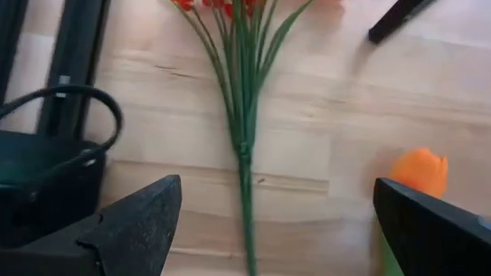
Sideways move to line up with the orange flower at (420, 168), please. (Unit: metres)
Measured sideways from the fingers, the position of the orange flower at (420, 168) is 0.099 metres to the right.
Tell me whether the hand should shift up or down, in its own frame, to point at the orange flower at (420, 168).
In the tool frame, the vertical direction toward the orange flower at (420, 168) is down.
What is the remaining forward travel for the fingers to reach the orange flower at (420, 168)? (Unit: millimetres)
The remaining forward travel before the fingers are even with the orange flower at (420, 168) is 78 millimetres.
